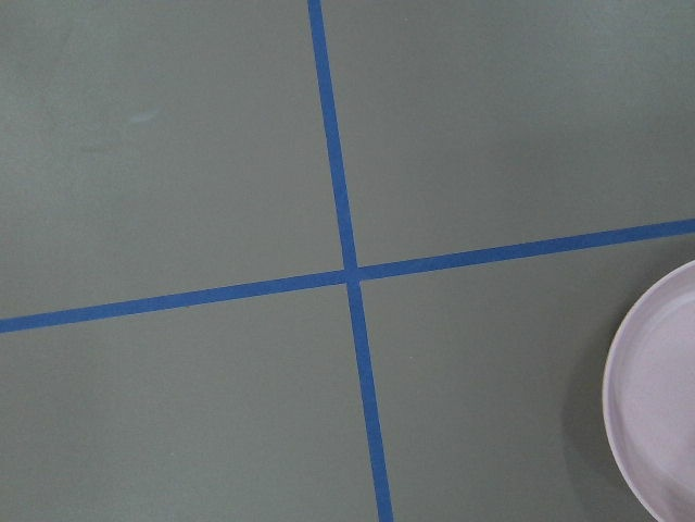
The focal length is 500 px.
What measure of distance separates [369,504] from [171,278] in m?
0.22

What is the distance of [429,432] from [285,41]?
0.31 metres

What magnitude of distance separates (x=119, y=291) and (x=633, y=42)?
0.42 metres

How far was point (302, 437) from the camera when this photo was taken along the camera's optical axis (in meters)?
0.36

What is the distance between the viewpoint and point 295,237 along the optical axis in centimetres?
37.3

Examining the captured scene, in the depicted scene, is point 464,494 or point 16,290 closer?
point 464,494

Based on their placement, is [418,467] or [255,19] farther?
[255,19]

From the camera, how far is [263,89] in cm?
38.2

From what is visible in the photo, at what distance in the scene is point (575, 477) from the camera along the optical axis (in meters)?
0.35

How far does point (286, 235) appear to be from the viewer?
0.37m

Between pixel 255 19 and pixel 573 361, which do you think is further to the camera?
pixel 255 19

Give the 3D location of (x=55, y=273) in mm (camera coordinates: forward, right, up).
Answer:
(379, -220, -8)

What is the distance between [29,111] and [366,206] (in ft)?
0.89

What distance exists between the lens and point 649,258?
0.36 metres

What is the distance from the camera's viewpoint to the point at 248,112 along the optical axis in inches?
15.01

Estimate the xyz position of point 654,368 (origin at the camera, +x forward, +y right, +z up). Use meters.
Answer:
(0.346, 0.211, -0.072)

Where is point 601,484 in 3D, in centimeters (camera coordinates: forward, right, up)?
(34.9, 17.6, -15.4)

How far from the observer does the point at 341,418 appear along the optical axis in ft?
1.19

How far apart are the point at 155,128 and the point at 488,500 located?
0.36m

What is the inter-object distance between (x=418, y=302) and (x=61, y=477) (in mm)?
292

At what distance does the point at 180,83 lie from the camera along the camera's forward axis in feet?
1.27
